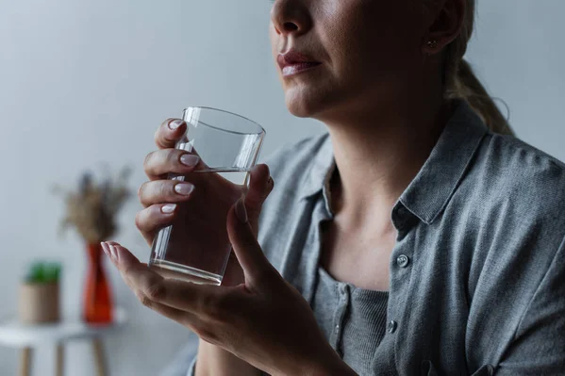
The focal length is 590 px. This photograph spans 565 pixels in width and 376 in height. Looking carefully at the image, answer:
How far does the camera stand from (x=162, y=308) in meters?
0.83

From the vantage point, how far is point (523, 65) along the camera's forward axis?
2.13 meters

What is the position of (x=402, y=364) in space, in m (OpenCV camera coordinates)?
(0.21, 0.30, 1.02)

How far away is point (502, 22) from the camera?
7.01 ft

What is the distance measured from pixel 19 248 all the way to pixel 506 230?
2.53 meters

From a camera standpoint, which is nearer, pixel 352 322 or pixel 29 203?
pixel 352 322

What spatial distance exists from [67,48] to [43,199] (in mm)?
741

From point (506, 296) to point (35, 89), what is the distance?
2.54m

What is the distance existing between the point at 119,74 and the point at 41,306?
113 cm

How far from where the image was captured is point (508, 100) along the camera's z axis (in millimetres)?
2157

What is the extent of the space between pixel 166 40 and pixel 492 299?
7.31 ft

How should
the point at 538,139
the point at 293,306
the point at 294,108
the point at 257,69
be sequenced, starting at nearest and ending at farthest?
1. the point at 293,306
2. the point at 294,108
3. the point at 538,139
4. the point at 257,69

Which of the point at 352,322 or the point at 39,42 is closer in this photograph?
the point at 352,322

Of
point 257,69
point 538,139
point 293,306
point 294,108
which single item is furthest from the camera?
point 257,69

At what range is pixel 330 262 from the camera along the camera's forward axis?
124 cm

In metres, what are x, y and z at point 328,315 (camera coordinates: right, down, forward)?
(0.09, 0.25, 1.17)

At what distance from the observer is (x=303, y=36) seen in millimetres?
1017

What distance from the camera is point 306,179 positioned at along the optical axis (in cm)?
142

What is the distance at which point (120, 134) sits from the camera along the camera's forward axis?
9.43 ft

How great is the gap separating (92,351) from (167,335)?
1.21 ft

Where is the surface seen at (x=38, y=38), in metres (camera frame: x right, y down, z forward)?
(-1.17, -0.72, 2.84)

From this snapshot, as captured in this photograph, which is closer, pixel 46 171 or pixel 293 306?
pixel 293 306

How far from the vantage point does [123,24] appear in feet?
9.28
